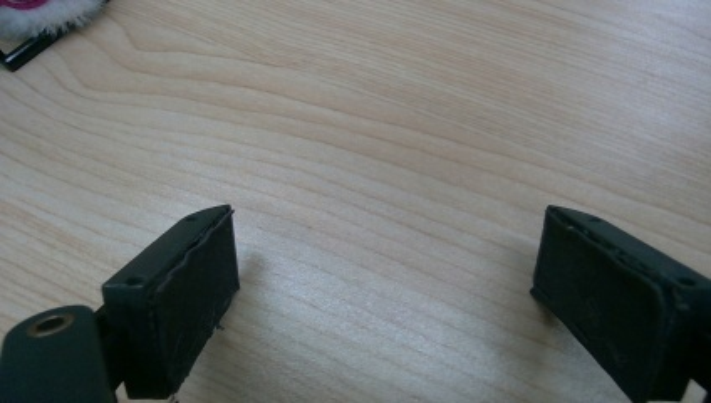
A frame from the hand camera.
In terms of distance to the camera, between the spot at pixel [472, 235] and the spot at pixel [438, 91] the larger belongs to the spot at pixel [438, 91].
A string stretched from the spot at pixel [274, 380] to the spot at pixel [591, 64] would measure 15.7 centimetres.
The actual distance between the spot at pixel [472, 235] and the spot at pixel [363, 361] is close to 4.7 centimetres.
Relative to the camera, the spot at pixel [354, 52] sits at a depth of 14.4 centimetres.
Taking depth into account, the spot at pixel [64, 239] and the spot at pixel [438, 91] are 13.1 centimetres apart.
